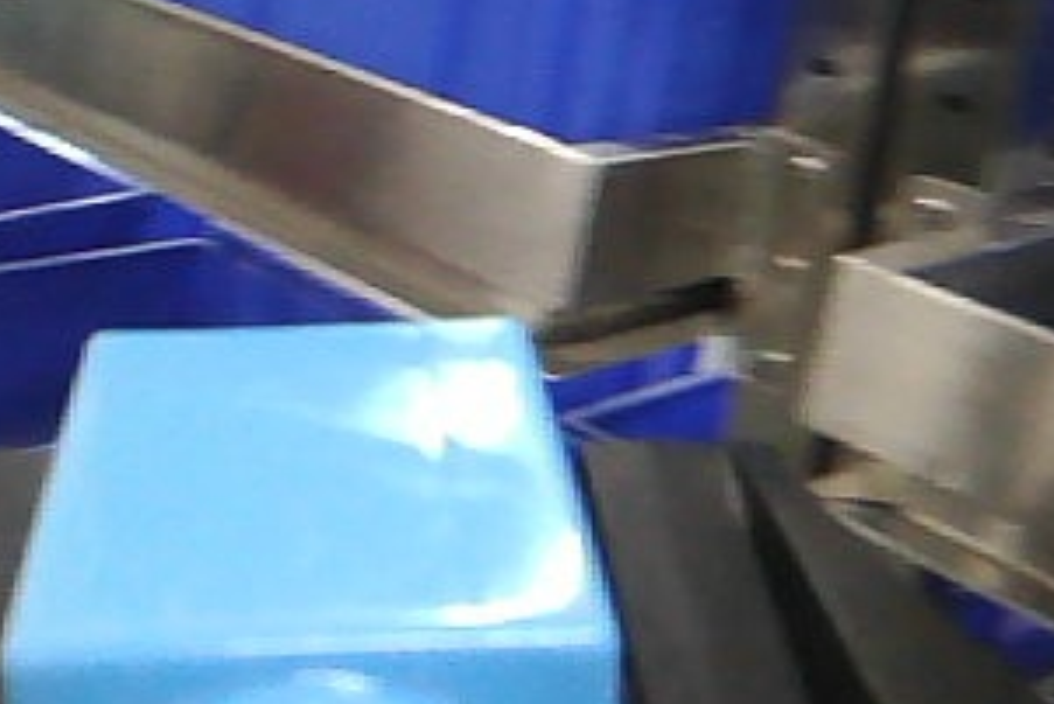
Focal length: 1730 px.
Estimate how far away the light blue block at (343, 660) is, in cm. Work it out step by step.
Physical span ~ 3.1 cm
Edges: (5, 660), (621, 660)
Span in pixels = 621 - 5 = 616 px
Depth = focal length * physical span / span in pixels = 1730 * 3.1 / 616 = 8.7 cm
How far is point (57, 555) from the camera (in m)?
0.094
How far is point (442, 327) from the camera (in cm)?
11.7
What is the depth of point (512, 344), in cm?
11.6
